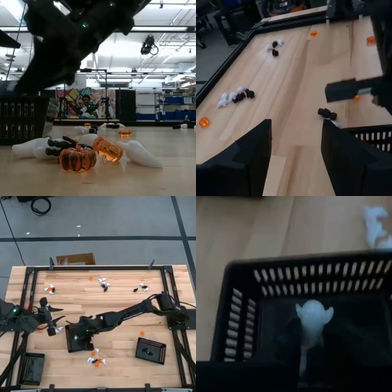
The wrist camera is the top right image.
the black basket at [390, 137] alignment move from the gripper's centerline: Right: 5.3in and down: 2.9in.
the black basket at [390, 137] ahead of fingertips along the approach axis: 4.3in.
